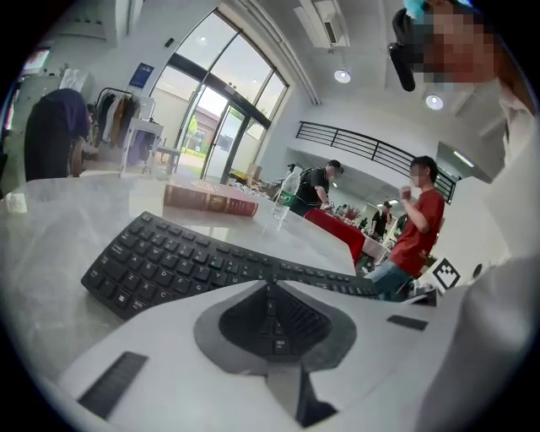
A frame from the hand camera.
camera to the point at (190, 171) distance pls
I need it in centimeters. 274.9
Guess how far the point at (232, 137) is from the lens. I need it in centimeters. 312.9
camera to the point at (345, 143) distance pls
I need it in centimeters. 353.7
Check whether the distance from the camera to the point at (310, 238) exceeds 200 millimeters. yes
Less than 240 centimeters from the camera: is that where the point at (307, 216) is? yes
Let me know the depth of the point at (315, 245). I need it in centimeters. 42.0
